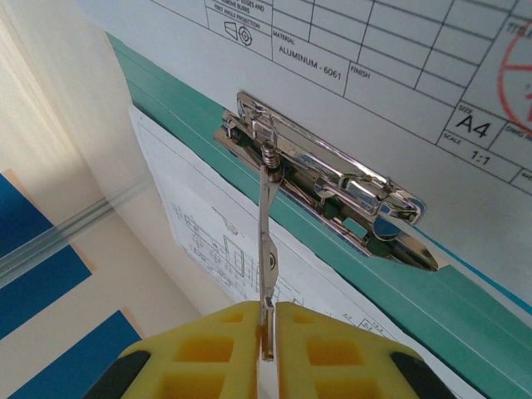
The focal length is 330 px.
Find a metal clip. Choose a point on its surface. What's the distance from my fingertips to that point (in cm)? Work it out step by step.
Where the fingertips would meet: pixel (269, 316), depth ≈ 9.4 cm
Metal clip: pixel (338, 190), depth ≈ 10.8 cm
Forward = object depth - fingertip depth = 10.8 - 9.4 = 1.4 cm
Right of the fingertips ≈ 2.3 cm
Down from the fingertips ≈ -3.7 cm
Distance = √(forward² + right² + down²) = √(1.4² + 2.3² + (-3.7)²) = 4.6 cm
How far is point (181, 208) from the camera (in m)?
0.275
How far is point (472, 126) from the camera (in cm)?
6.8
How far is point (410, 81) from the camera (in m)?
0.073
